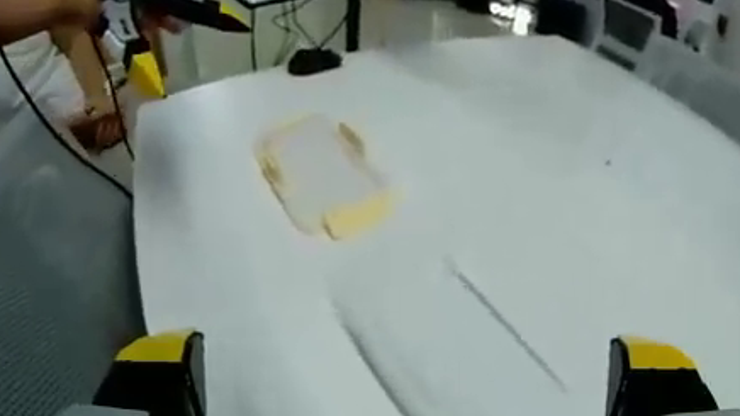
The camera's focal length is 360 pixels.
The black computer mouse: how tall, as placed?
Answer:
2.5 cm
